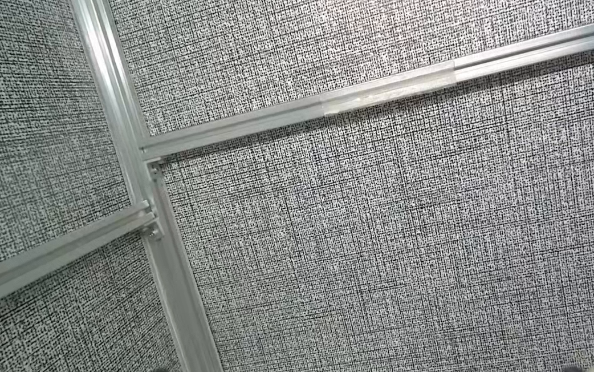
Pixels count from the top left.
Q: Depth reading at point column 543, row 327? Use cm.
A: 54.0
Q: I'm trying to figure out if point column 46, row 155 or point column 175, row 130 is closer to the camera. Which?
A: point column 46, row 155
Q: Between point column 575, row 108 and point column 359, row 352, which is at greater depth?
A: point column 359, row 352
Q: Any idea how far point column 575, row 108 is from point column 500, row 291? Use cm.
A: 27.2
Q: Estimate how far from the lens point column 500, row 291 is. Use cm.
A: 54.6
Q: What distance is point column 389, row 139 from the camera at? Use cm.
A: 53.9
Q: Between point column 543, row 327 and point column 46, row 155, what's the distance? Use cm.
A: 70.6
